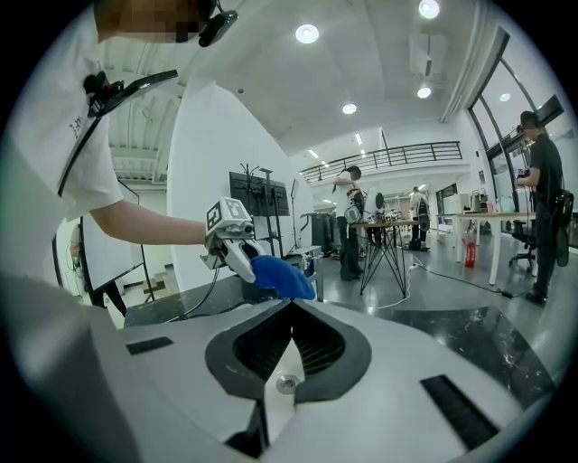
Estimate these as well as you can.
Operator: the surface at (391, 305) or the cloth nearer to camera
Tell me briefly.
Robot: the cloth
